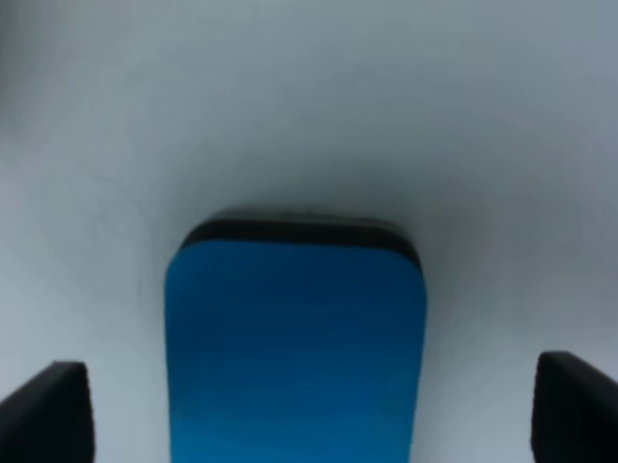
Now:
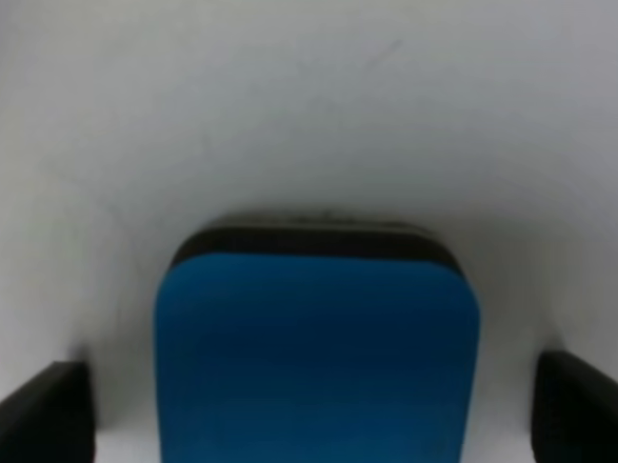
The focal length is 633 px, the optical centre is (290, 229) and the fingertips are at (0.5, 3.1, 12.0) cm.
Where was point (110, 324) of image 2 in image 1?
[132, 297]
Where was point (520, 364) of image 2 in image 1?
[465, 334]
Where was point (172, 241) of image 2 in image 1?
[181, 230]
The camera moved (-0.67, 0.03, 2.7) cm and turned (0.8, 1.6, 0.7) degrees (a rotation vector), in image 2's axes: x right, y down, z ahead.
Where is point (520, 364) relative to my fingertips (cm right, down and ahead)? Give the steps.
Match in image 1: (465, 334)
Lens distortion: small
With the camera's turn undone = (465, 334) rotated by (-0.8, -1.6, -0.7) degrees = (448, 340)
Disparity in x = 448 - 520 = -72 px
Pixels from centre = 448 - 290 = 158 px
Depth = (focal length × move right - pixels from centre × move ahead) / disparity = (633 × (-0.67) - 158 × 2.7) / (-72) = (-424.11 - 426.6) / (-72) = -850.71 / (-72) = 11.8 cm
Right of the camera = (x - centre x) × depth / focal length = (520 - 290) × 11.8 / 633 = 4.3 cm
Down from the camera = (y - centre y) × depth / focal length = (364 - 229) × 11.8 / 633 = 2.5 cm
From the fingertips = (right, down, depth) - fingertips = (4.3, 2.5, 11.8) - (0.5, 3.1, 12.0) = (3.8, -0.6, -0.2) cm
Would closing now pinch that exact spot? maybe
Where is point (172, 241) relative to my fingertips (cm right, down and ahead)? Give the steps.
Match in image 1: (181, 230)
Lens distortion: small
With the camera's turn undone = (181, 230) rotated by (-0.8, -1.6, -0.7) degrees = (163, 240)
Disparity in x = 163 - 172 = -9 px, too small to triangulate
Depth ≈ 11.4 cm
Right of the camera = (x - centre x) × depth / focal length = (172 - 290) × 11.4 / 633 = -2.1 cm
Down from the camera = (y - centre y) × depth / focal length = (241 - 229) × 11.4 / 633 = 0.2 cm
From the fingertips = (right, down, depth) - fingertips = (-2.1, 0.2, 11.4) - (0.5, 3.1, 12.0) = (-2.6, -2.9, -0.6) cm
Would closing now pinch that exact spot? no
